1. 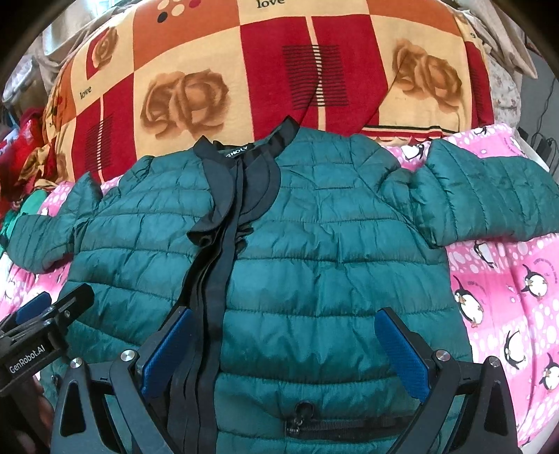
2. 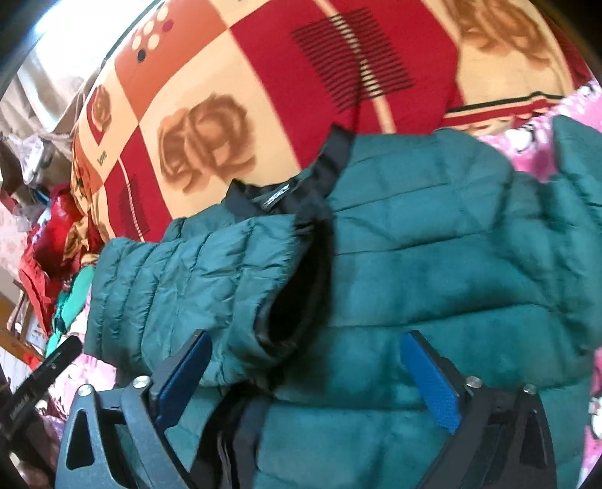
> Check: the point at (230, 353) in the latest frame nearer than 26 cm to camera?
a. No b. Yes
b.
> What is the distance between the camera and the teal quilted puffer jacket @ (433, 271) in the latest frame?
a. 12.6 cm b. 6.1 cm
a.
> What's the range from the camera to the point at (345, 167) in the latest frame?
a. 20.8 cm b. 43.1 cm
a.
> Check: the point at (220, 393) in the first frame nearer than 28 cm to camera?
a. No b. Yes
b.
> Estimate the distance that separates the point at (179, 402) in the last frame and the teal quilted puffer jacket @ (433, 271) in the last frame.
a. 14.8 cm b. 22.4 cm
a.
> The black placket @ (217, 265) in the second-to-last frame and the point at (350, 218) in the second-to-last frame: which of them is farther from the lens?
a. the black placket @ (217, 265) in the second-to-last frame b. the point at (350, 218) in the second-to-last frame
b.
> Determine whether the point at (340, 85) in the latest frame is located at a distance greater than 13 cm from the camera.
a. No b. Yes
b.
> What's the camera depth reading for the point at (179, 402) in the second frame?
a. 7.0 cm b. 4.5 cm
a.
